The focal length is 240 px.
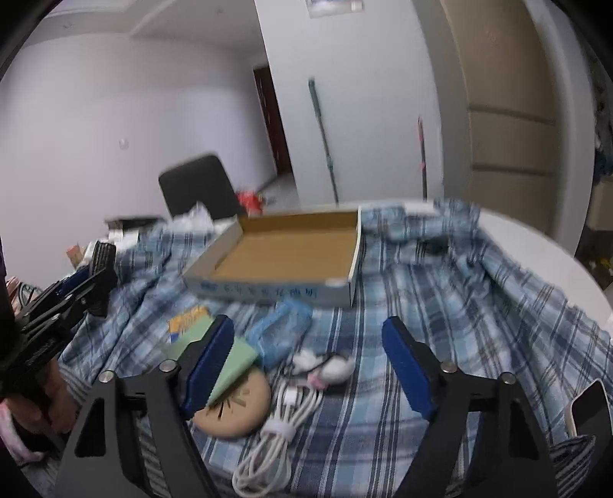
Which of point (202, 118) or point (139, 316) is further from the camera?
point (202, 118)

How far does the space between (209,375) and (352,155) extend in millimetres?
1423

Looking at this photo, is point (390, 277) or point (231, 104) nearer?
point (390, 277)

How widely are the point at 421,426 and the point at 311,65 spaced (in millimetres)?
1540

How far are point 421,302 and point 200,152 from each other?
269.8 cm

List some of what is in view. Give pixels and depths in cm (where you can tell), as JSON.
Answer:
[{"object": "phone", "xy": [588, 409]}, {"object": "white coiled cable", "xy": [276, 440]}, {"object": "green sheet", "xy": [230, 364]}, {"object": "clear blue pouch", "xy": [279, 333]}, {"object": "round tan coaster", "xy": [234, 409], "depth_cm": 15.7}]

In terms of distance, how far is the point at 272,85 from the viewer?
3.268 m

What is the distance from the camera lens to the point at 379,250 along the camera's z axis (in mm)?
340

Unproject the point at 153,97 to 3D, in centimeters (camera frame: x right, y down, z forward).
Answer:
(-143.5, -149.5, 149.1)

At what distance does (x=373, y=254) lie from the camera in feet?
1.099

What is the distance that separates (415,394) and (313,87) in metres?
1.464

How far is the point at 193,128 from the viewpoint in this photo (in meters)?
2.111

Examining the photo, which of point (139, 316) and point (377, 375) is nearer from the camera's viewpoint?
point (377, 375)

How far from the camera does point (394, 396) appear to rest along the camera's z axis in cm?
15.6

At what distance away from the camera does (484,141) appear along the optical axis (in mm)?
654

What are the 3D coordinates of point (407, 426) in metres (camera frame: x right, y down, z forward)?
(0.078, 0.130, 0.132)

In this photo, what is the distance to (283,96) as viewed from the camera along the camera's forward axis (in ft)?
3.895

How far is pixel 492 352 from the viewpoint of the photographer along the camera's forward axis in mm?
144
